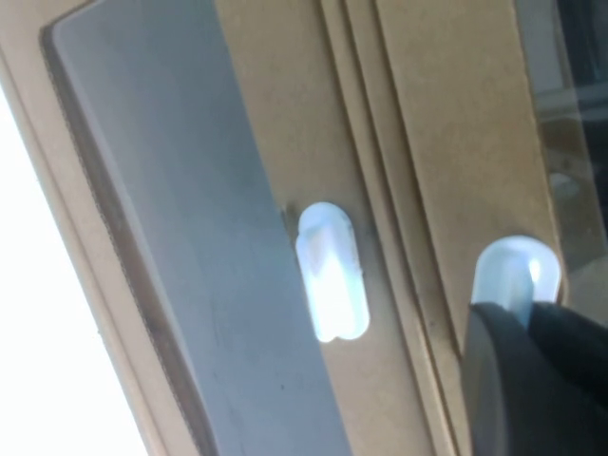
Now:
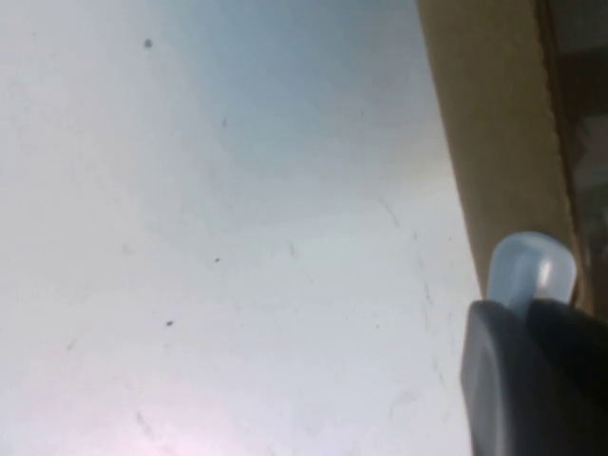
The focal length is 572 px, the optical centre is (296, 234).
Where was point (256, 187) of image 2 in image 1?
out of view
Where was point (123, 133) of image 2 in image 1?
out of view
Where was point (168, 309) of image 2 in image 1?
out of view
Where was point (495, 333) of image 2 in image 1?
on the gripper
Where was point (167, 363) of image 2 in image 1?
out of view
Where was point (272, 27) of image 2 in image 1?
out of view
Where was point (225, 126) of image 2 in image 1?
out of view
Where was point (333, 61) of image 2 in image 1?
out of view
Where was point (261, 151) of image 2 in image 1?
out of view
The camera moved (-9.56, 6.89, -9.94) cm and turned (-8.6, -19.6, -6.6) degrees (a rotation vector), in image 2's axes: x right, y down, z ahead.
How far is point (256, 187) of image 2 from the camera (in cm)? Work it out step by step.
Match in image 1: out of view, so can't triangulate
Depth ≈ 29.3 cm
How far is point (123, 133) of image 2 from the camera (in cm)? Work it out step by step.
Match in image 1: out of view, so can't triangulate
Depth ≈ 25.4 cm
